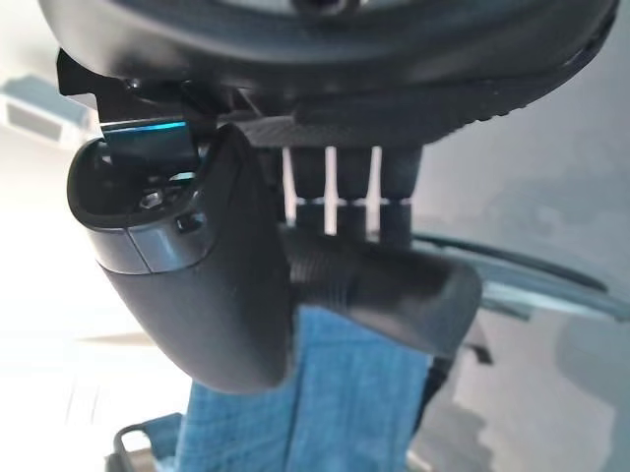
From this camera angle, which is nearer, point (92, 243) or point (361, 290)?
point (92, 243)

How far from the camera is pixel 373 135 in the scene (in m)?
0.082

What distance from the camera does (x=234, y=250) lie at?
69 millimetres

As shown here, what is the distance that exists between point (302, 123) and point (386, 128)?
0.022 metres

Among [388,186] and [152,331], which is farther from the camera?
[388,186]

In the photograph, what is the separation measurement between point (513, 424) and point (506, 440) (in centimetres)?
3.8

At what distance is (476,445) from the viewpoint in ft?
2.277

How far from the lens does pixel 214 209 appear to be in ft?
0.203

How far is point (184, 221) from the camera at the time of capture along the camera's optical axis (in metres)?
0.058

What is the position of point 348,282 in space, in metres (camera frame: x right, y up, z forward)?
(0.011, -0.012, 0.094)

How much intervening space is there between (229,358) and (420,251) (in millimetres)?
72

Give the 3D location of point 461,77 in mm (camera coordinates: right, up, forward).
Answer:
(28, 33, 57)

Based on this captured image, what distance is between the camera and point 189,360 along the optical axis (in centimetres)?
8.3

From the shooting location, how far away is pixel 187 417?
6.97 inches

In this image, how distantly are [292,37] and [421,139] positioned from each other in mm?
50

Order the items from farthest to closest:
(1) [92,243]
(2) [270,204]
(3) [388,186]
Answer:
1. (3) [388,186]
2. (2) [270,204]
3. (1) [92,243]

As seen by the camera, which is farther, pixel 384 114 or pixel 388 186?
pixel 388 186

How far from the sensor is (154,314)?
0.071 metres

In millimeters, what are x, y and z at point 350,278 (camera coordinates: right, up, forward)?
(12, -10, 94)

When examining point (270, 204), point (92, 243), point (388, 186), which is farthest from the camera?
point (388, 186)

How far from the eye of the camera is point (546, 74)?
0.061 metres

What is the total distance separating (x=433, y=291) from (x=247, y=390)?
6.7cm
